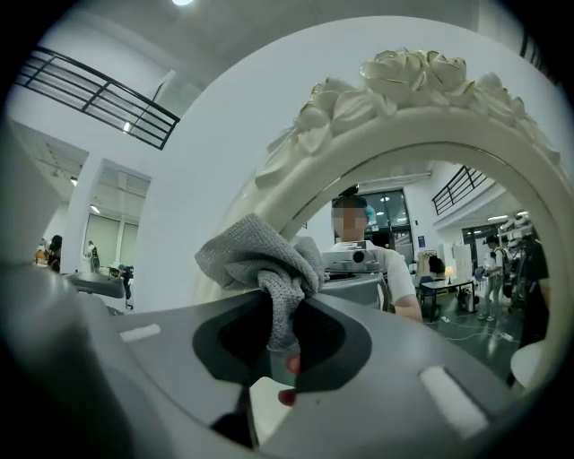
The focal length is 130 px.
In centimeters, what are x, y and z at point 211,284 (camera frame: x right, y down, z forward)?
(-7.2, 5.6, 11.3)

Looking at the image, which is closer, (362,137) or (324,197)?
(362,137)

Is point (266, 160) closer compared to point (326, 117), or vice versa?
point (326, 117)

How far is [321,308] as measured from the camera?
0.237 feet

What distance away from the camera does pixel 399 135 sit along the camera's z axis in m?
0.072

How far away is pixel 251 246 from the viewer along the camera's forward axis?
0.312 ft

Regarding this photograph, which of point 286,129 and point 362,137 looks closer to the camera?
point 362,137

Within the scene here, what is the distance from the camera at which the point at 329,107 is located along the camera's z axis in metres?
0.078

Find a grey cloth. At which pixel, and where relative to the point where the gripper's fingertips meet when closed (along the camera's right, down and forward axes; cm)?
(262,256), offset (-1.1, -3.0, -0.9)

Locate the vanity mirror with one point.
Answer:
[448, 224]

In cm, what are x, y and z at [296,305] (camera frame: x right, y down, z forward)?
(0.6, 5.5, 8.6)

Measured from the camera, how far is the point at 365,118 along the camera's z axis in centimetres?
7.2

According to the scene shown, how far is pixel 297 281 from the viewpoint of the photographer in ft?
0.301

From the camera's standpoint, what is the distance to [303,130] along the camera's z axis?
8.9 centimetres

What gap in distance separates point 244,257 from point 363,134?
12.5 cm

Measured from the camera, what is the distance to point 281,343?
0.275ft

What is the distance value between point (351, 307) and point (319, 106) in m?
0.139

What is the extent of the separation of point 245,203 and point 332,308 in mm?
100
